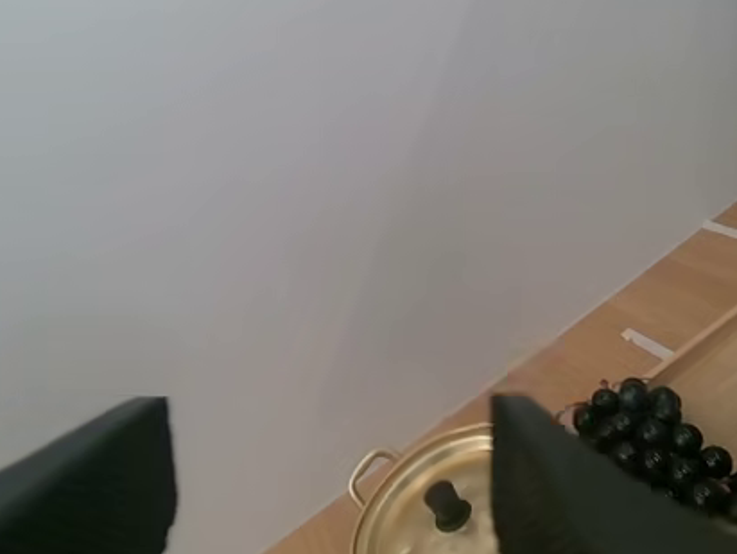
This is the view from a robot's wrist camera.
Taking depth into account, the surface at (x=411, y=257) and the pot at (x=438, y=549) are 263 mm apart.
The distance from the camera to the surface at (x=411, y=257) comes out to 641 mm.
The Euclidean distance from the surface at (x=217, y=0) to the surface at (x=538, y=380) measures 443 mm.
Of the pot at (x=438, y=549) and the surface at (x=691, y=273), the one in front from the camera's view is the pot at (x=438, y=549).
A straight line from the surface at (x=375, y=277) to the surface at (x=531, y=171) would be 179 mm long.
The photo places the surface at (x=101, y=22) at a depth of 511 mm.
The range from the camera to the surface at (x=538, y=380) is 674 mm.
Between the surface at (x=375, y=277) and the surface at (x=217, y=0), the one that lies farther from the camera is the surface at (x=375, y=277).
